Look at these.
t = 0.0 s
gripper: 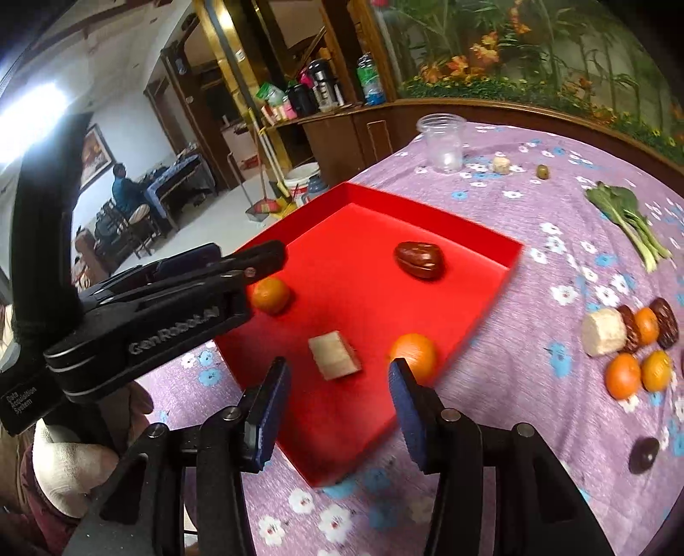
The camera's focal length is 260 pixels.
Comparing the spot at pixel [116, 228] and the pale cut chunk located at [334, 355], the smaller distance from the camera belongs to the pale cut chunk located at [334, 355].
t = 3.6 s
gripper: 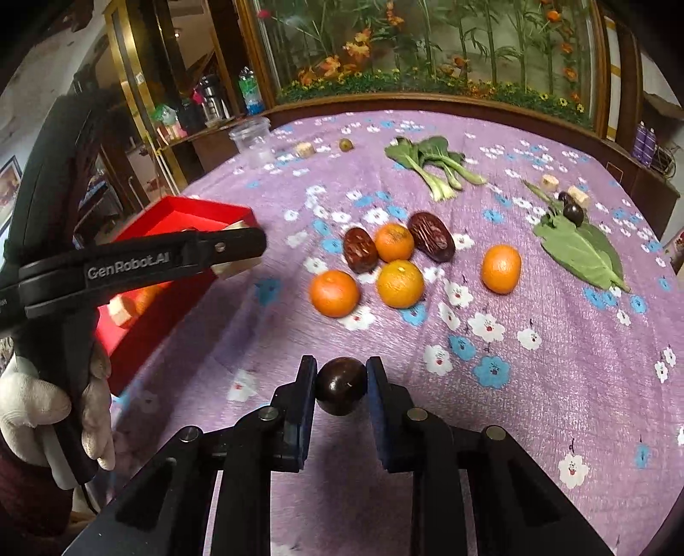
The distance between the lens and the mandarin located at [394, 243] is 196 mm.
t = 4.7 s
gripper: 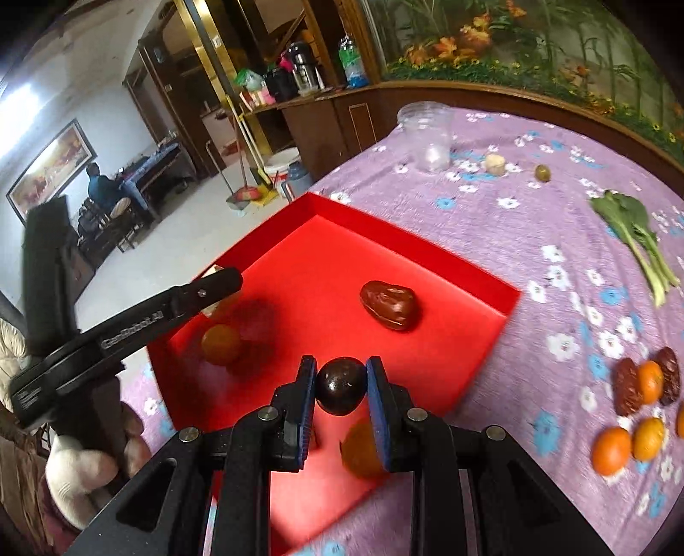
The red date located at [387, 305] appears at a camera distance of 174 mm.
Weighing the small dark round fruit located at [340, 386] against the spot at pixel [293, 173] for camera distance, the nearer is the small dark round fruit located at [340, 386].
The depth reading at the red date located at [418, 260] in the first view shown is 209 mm.
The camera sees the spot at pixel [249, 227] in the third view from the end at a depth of 2190 mm.
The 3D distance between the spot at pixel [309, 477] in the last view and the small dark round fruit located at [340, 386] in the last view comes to 86 mm.
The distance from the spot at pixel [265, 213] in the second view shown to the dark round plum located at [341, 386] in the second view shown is 259 mm.
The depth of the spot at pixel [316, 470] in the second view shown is 121 mm.
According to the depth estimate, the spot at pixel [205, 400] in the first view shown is 199 mm from the camera.
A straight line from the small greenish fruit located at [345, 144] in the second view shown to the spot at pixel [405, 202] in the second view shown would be 207 mm long.
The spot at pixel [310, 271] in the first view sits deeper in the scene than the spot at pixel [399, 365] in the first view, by 163 mm.
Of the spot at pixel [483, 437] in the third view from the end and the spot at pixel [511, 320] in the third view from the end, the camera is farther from the spot at pixel [511, 320] in the third view from the end.
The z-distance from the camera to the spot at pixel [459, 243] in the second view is 216 mm.
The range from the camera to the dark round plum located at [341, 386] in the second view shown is 108 mm.
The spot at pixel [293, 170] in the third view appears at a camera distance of 1471 mm.
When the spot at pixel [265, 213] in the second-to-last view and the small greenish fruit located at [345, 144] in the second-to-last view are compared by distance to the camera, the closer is the spot at pixel [265, 213] in the second-to-last view.
